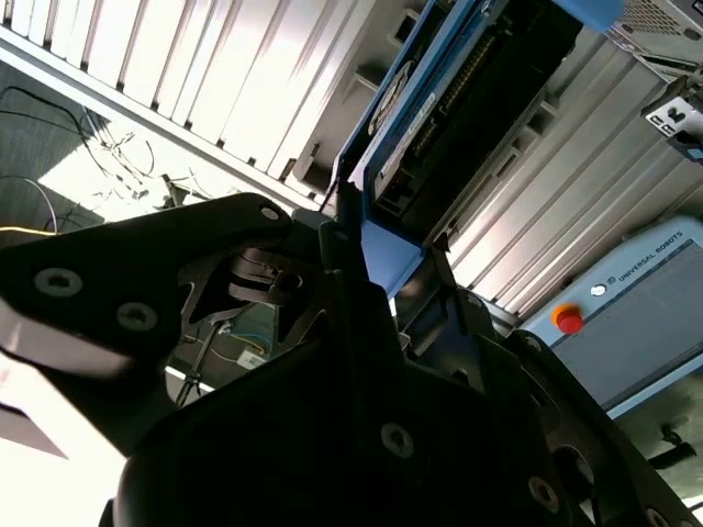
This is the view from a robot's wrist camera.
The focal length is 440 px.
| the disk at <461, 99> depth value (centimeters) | 12.4 |
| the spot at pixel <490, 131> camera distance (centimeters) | 12.6 |
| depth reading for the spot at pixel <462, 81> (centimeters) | 12.3 |
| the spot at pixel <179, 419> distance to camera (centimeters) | 6.2 |
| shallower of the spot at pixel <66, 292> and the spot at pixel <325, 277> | spot at pixel <66, 292> |
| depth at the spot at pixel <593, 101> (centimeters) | 44.5 |
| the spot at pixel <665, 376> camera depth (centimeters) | 59.2 |
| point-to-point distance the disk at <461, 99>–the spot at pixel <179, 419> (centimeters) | 10.9 |
